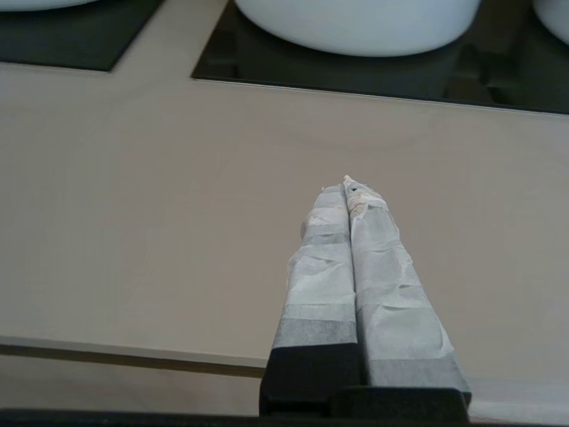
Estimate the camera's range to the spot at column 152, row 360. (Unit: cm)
22.5 centimeters or so.
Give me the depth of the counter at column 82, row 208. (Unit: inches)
It's roughly 11.5 inches from the lens.
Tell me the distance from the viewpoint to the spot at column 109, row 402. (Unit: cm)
Close to 21.8 centimeters.
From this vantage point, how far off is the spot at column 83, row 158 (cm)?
Roughly 32.2 centimeters from the viewpoint.
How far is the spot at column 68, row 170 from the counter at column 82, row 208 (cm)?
Straight line: 4.4 centimeters.
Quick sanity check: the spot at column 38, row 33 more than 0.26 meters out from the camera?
Yes
